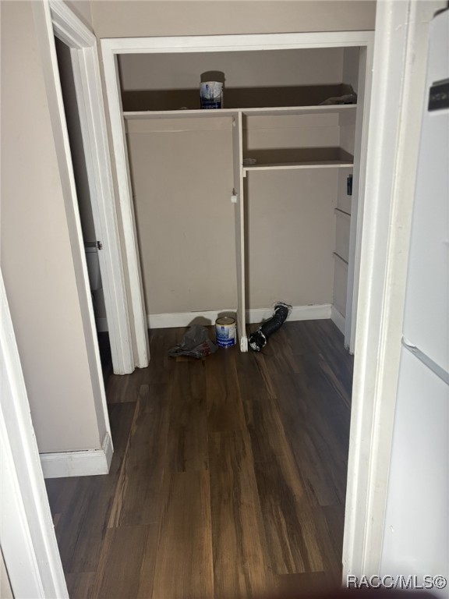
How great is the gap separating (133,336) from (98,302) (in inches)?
30.0

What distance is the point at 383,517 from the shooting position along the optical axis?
121cm

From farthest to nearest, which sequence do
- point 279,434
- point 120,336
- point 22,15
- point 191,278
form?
1. point 191,278
2. point 120,336
3. point 279,434
4. point 22,15

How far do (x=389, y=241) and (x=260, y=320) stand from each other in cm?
277

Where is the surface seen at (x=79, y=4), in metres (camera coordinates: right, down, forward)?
(-0.69, -1.42, 2.09)

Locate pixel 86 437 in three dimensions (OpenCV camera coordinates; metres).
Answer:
(-0.63, 0.63, 2.00)

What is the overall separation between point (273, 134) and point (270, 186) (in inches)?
14.9

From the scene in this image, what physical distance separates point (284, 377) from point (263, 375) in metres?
0.14

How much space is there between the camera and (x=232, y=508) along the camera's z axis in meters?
1.83

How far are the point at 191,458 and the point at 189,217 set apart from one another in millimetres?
1902

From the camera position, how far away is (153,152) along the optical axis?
3225 mm

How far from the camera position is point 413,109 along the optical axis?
2.82 ft

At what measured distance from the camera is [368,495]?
120 cm

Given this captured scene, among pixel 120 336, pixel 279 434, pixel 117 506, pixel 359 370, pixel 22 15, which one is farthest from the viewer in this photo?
pixel 120 336

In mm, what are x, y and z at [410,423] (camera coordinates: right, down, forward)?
(442, 294, 1034)

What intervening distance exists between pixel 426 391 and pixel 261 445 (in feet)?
4.56

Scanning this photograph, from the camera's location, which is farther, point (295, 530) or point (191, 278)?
point (191, 278)

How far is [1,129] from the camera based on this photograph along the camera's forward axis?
5.10 ft

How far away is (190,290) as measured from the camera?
3.59 meters

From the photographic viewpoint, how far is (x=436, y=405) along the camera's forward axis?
92cm

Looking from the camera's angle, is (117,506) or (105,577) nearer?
(105,577)

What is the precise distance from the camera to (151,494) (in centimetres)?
192

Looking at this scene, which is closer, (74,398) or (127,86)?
(74,398)
